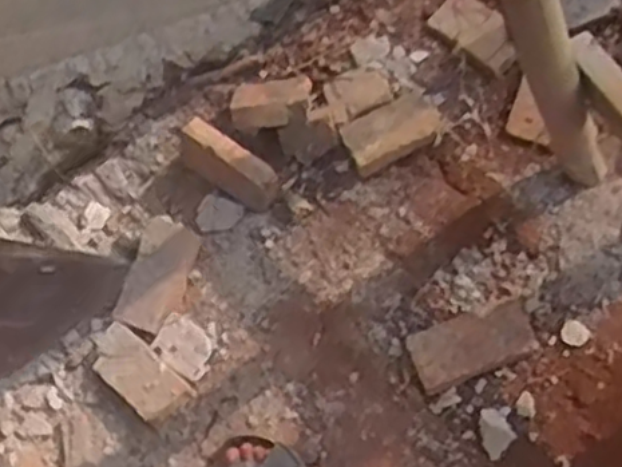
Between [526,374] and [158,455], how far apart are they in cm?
54.6

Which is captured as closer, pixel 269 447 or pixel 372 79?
pixel 269 447

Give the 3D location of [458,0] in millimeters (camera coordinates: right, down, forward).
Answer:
(239, -380, 1427)

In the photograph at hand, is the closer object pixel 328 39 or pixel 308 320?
pixel 308 320

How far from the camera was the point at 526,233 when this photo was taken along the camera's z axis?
4.188 feet

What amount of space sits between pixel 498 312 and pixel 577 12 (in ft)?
1.80

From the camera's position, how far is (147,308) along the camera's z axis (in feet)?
4.38

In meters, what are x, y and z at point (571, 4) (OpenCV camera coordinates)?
(0.419, -0.368, 1.419)

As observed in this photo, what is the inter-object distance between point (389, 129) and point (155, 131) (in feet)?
1.27

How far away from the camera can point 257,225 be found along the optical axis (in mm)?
1354

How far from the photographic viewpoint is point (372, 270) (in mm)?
1297

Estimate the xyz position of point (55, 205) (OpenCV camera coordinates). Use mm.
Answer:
(-425, -47, 1415)

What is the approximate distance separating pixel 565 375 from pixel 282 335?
1.289 feet

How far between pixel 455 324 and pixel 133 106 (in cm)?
62.7

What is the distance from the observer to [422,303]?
1.29m

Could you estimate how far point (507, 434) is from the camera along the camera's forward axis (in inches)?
46.27

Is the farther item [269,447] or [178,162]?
[178,162]

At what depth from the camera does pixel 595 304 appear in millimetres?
1233

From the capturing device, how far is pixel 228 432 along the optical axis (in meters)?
1.26

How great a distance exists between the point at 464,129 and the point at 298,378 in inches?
18.00

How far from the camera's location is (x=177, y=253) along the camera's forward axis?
133.1 cm
